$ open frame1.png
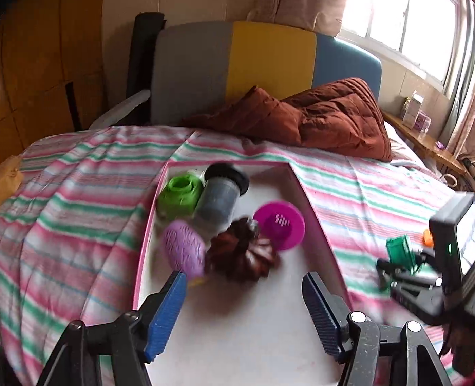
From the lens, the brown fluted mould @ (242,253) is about 17.4 centimetres away.
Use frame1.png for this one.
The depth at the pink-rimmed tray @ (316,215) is 22.5 centimetres.
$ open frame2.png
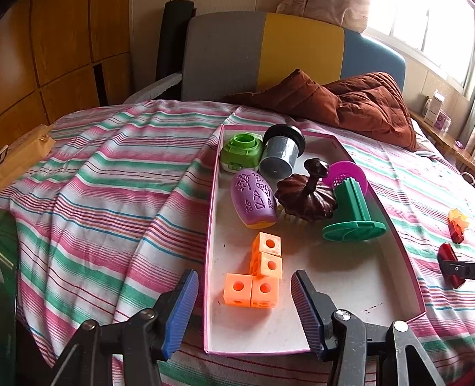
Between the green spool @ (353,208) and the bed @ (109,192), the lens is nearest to the green spool.
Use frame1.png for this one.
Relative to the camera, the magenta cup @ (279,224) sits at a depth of 20.4 centimetres.
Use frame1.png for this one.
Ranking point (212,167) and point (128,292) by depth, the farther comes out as point (212,167).
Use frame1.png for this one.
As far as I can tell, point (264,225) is 20.8 centimetres from the camera.
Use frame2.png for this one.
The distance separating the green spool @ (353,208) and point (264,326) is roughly 13.1 centimetres.
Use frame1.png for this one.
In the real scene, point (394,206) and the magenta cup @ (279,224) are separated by 28.6 centimetres, point to point.
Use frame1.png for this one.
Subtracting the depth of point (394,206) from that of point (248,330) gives -16.7 centimetres.
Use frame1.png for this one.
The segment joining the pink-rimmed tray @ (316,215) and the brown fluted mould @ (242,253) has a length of 10.3 centimetres.
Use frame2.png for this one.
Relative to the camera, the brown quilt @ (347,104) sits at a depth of 41.3 centimetres.
